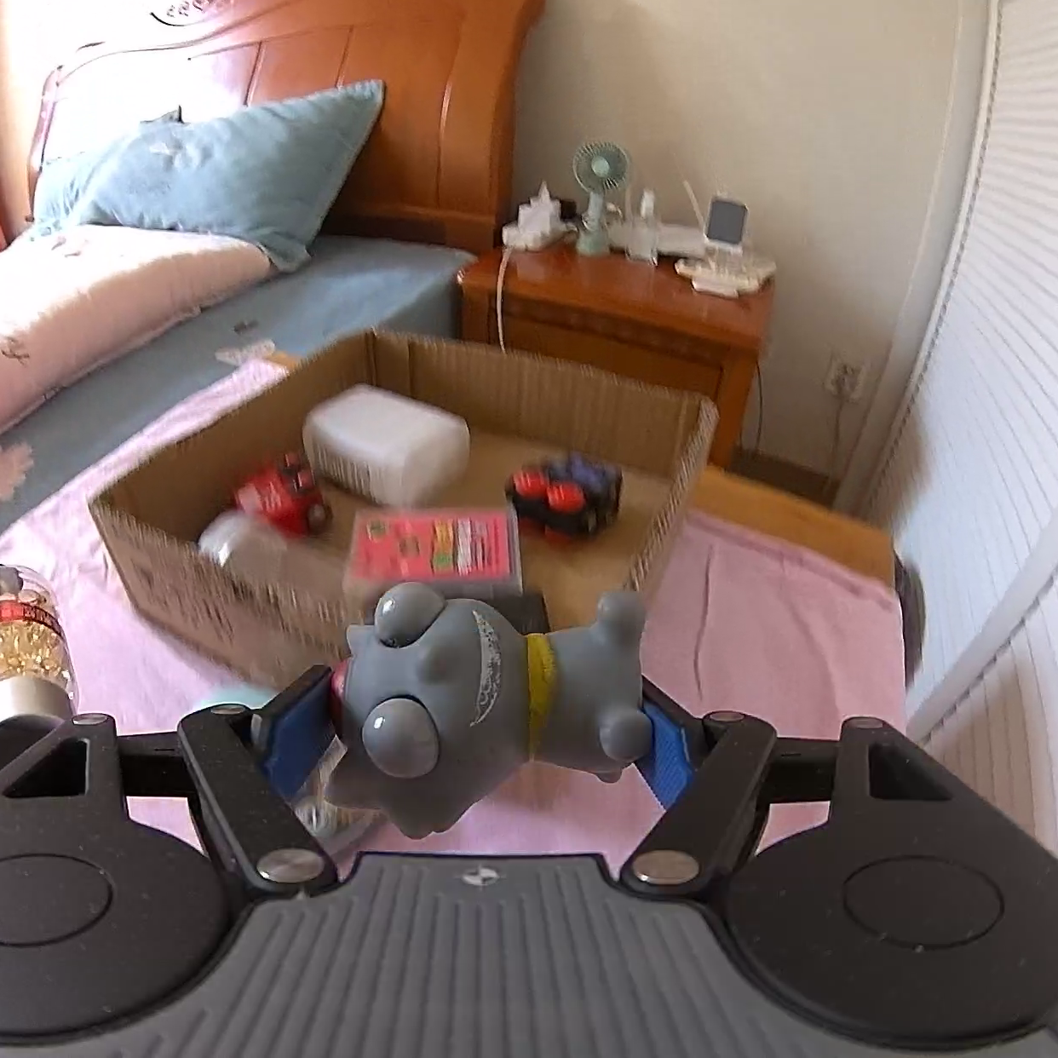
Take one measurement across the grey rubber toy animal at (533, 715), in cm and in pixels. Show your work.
Actual size ~ 5.9 cm
Opposite edges: (338, 707), (648, 720)
Apparent size = sqrt((648 - 338)**2 + (720 - 707)**2) = 310 px
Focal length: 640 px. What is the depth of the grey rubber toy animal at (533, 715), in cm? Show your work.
Distance from the camera = focal length * actual size / apparent size = 640 * 5.9 / 310 = 12.2 cm
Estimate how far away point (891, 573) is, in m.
0.355
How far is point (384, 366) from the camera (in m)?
0.448
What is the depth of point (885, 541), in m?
0.379
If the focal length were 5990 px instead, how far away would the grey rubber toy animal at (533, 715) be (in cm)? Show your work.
Distance from the camera = focal length * actual size / apparent size = 5990 * 5.9 / 310 = 114.0 cm
